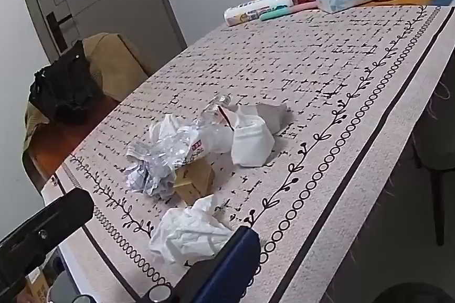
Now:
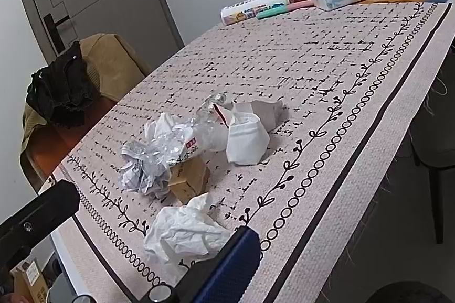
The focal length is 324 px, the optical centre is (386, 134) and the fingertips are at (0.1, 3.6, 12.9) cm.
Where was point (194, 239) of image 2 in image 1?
[200, 240]
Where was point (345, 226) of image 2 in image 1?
[349, 228]
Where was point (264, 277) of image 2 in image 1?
[269, 277]
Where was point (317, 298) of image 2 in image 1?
[321, 299]
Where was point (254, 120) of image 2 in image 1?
[259, 123]
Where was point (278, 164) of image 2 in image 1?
[283, 166]
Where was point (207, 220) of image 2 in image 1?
[213, 222]
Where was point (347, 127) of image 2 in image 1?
[351, 130]
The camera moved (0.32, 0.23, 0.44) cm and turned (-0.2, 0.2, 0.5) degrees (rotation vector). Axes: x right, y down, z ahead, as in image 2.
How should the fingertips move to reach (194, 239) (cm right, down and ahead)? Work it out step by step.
Same point in image 1: (200, 240)
Lens distortion: too large to triangulate
Depth ≈ 21.3 cm
Right of the camera ≈ -15.2 cm
Down from the camera ≈ 8.3 cm
Offset = (right, down, depth) − fingertips = (-15.2, 8.3, 21.3) − (0.1, 3.6, 12.9) = (-15.3, 4.7, 8.4) cm
Is that point where the fingertips would close? no
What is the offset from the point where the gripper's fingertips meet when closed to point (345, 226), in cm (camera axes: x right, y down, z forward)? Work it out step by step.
Same point in image 1: (349, 228)
Lens distortion: small
With the camera's turn undone = (349, 228) rotated by (0.2, -0.2, -0.5) degrees = (349, 227)
Shift in x = 349 − 345 = 4 px, too small to triangulate
Depth ≈ 25.7 cm
Right of the camera ≈ -3.4 cm
Down from the camera ≈ 7.6 cm
Offset = (right, down, depth) − fingertips = (-3.4, 7.6, 25.7) − (0.1, 3.6, 12.9) = (-3.5, 4.0, 12.8) cm
Is that point where the fingertips would close? no
